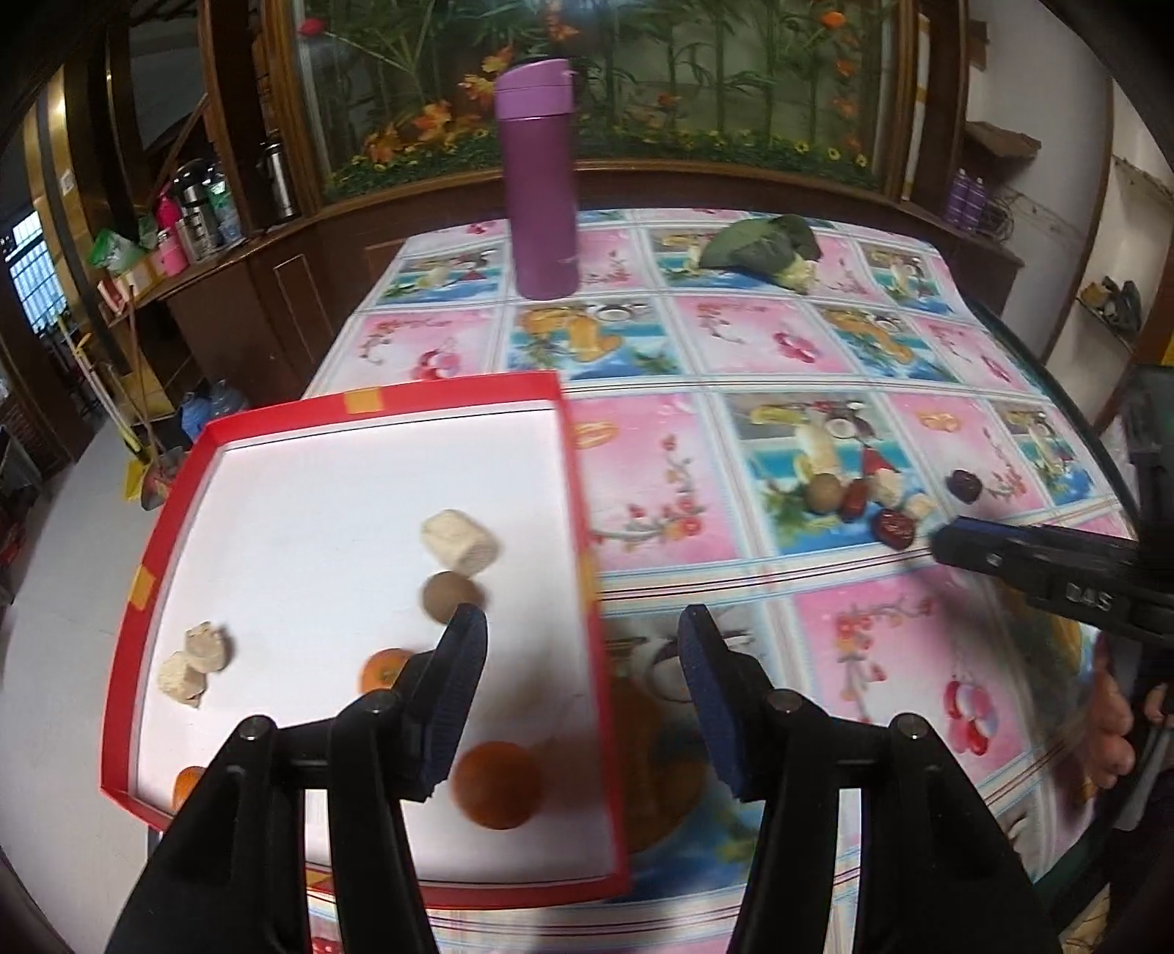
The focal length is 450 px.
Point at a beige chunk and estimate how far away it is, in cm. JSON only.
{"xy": [458, 541], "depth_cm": 18.6}
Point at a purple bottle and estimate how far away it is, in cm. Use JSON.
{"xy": [536, 223], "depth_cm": 32.6}
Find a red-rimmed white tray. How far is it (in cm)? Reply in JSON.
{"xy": [287, 531], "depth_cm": 21.3}
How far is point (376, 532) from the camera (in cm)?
21.3
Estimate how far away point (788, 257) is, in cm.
36.9
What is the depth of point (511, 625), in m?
0.185
